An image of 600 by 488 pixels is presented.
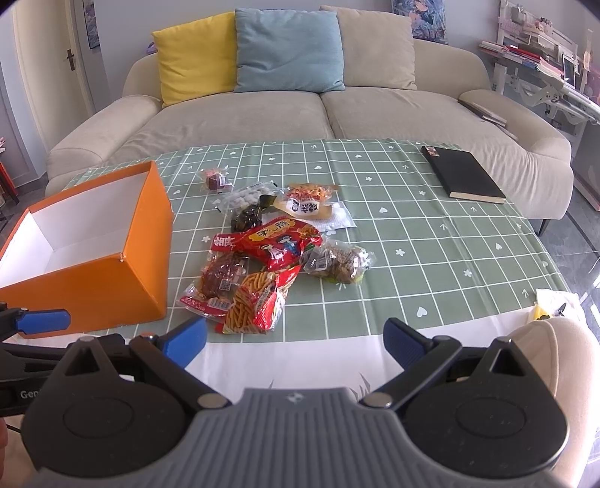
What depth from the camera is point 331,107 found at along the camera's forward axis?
83.0cm

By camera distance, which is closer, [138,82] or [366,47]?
[366,47]

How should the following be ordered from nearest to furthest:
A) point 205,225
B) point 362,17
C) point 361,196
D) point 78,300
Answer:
point 78,300, point 205,225, point 361,196, point 362,17

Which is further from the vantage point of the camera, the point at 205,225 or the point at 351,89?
the point at 351,89

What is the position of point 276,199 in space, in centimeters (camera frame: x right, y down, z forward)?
(-3.1, -8.2, 42.6)

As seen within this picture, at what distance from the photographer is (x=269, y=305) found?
26.3 cm

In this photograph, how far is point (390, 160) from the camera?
568mm

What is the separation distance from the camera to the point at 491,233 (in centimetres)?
40.0

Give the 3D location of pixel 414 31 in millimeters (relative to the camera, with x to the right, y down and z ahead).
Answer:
(597, -1122, 998)

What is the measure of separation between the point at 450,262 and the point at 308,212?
22.5cm

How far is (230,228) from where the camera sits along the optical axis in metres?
0.422

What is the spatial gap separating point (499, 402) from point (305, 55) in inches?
46.07

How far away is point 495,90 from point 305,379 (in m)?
1.753

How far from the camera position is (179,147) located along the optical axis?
0.690 m

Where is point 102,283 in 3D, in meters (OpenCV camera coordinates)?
(-0.209, 0.033, 0.250)

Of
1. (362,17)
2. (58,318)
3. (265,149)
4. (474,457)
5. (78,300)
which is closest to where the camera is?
(474,457)

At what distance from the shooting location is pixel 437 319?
0.992ft

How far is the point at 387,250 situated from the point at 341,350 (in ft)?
0.543

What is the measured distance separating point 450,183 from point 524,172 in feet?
1.733

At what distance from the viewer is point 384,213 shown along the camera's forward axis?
44.2 centimetres

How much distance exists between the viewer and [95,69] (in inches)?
70.24

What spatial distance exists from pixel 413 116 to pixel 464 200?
1.466 ft

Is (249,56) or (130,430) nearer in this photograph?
(130,430)
